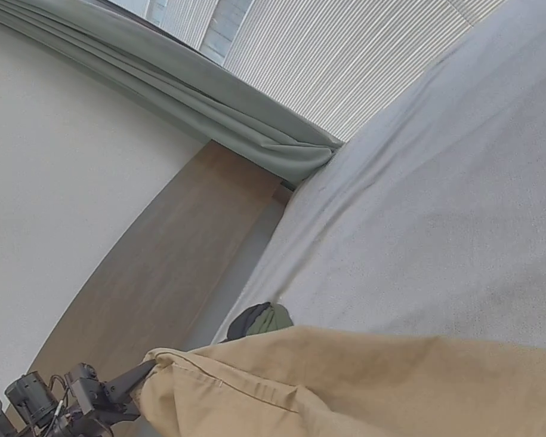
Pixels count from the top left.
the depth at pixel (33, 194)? About 106.7 centimetres.
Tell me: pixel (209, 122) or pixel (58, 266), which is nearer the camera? Pixel (58, 266).
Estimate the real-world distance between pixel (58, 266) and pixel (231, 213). About 69.8 centimetres.
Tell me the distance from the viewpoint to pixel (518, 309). About 15.8 centimetres.
